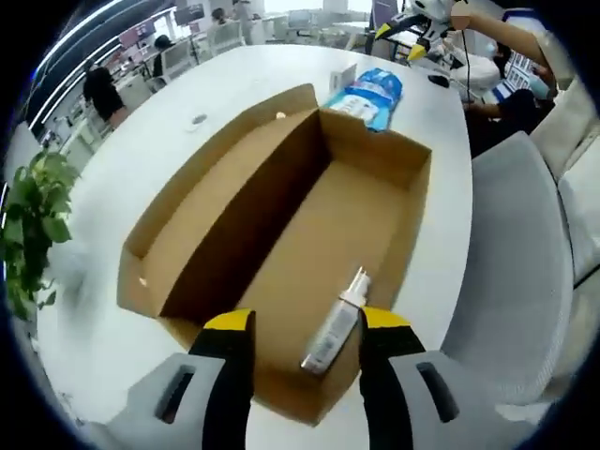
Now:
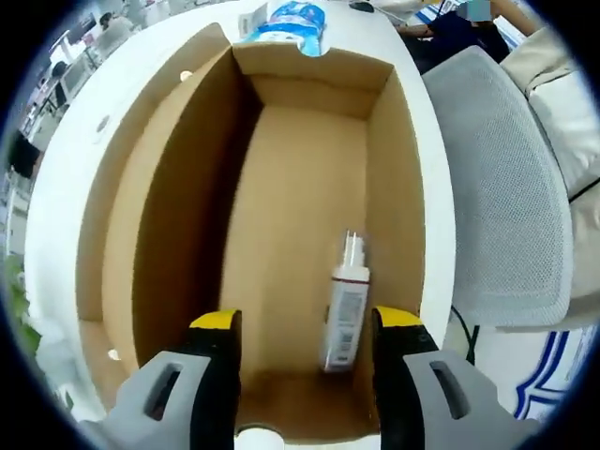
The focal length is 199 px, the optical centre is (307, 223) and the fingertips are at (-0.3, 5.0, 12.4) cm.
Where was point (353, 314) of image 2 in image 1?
[342, 328]
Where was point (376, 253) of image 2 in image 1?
[376, 290]
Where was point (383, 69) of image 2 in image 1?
[423, 153]
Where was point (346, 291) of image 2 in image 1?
[344, 309]
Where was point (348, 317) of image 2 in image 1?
[337, 329]
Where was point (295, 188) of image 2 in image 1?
[335, 228]
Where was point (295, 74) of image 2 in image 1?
[358, 143]
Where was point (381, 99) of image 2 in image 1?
[416, 177]
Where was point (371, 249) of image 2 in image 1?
[374, 286]
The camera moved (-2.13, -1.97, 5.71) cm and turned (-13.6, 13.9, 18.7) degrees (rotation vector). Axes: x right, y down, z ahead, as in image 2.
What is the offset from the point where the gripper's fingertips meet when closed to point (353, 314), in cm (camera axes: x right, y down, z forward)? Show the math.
Match in image 1: (342, 328)
Lens distortion: large, but it has little effect on this depth
With the camera's turn undone = (342, 328) rotated by (13.6, -13.9, -18.7) degrees = (314, 265)
Shift in y = 265 - 314 = -49 px
Pixels from centre = 265 - 223 = 42 px
Depth = (focal length * move down - pixels from centre * move ahead) / shift = (199 * (-1.97) - 42 * 5.71) / (-49) = (-392.03 - 239.82) / (-49) = -631.85 / (-49) = 12.9 cm
Right of the camera ≈ 3.3 cm
Down from the camera ≈ 6.5 cm
From the fingertips = (right, down, depth) - fingertips = (3.3, 6.5, 12.9) - (-0.3, 5.0, 12.4) = (3.6, 1.5, 0.5) cm
Between the fingers? maybe
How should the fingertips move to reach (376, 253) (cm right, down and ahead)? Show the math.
Match in image 1: (376, 290)
Lens distortion: too large to triangulate
Depth by eye ≈ 14.9 cm
Right of the camera ≈ 5.5 cm
Down from the camera ≈ 2.4 cm
From the fingertips = (right, down, depth) - fingertips = (5.5, 2.4, 14.9) - (-0.3, 5.0, 12.4) = (5.8, -2.6, 2.5) cm
Between the fingers? no
